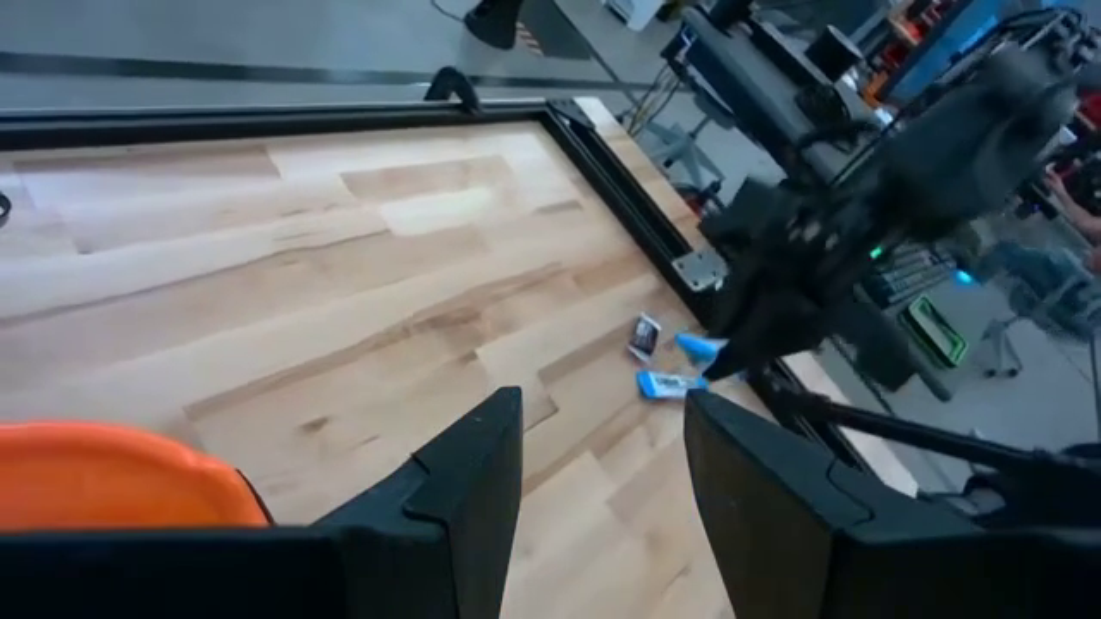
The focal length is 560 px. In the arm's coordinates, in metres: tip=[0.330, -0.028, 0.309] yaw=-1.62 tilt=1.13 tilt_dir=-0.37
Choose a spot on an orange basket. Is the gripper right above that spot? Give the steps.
Orange basket: pixel (93, 475)
Going straight down, the gripper lands: below the image
Error right in the image ≈ -0.099 m
Error up in the image ≈ 0.035 m
Image right, in the arm's axes = (cos(yaw), sin(yaw)) = (cos(-1.62), sin(-1.62)) = (-0.049, -0.999)
Image up, in the arm's axes = (-sin(yaw), cos(yaw)) = (0.999, -0.049)
Move = error right * image right + error up * image up = -0.099 * (-0.049, -0.999) + 0.035 * (0.999, -0.049) = (0.040, 0.097) m
New position = tip + move = (0.330, -0.028) + (0.040, 0.097) = (0.370, 0.069) m
Length of the move = sqrt(0.040^2 + 0.097^2) = 0.105 m
Lined up (within 0.02 m)? 0.105 >= 0.02, so no
